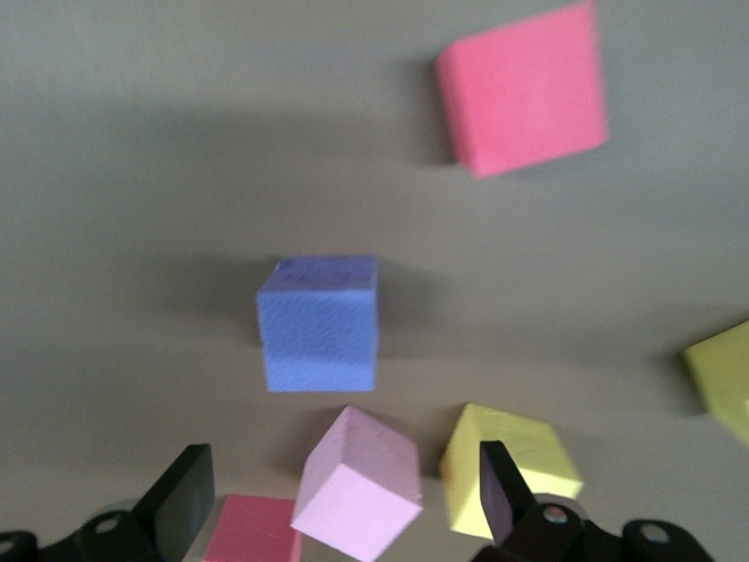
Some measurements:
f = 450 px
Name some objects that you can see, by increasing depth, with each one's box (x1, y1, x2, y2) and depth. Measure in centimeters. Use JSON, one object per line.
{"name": "pink cube", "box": [437, 0, 609, 178], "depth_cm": 19.5}
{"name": "blue cube", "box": [256, 256, 379, 392], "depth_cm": 23.0}
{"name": "pink cube", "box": [291, 406, 422, 562], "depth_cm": 27.2}
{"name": "yellow cube", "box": [685, 322, 749, 445], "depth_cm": 28.0}
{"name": "yellow cube", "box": [440, 403, 583, 539], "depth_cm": 29.2}
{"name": "pink cube", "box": [204, 494, 301, 562], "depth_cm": 33.0}

